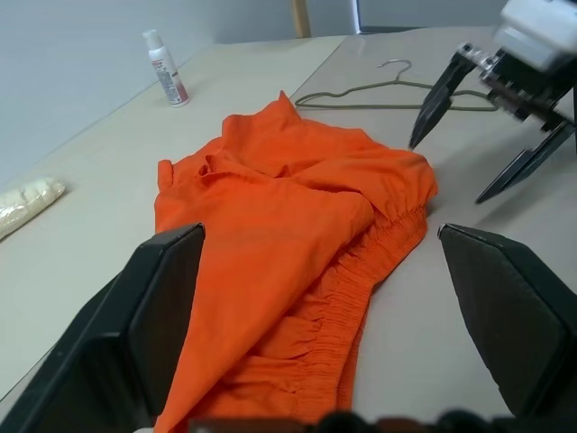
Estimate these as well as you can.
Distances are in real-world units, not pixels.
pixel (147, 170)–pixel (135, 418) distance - 49 cm.
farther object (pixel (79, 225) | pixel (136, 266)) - Pixel (79, 225).
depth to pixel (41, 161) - 64 cm.
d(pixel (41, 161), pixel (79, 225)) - 29 cm.
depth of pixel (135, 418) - 7 cm.
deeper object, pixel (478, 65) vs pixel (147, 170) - Pixel (147, 170).
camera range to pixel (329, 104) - 55 cm.
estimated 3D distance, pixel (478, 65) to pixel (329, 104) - 30 cm.
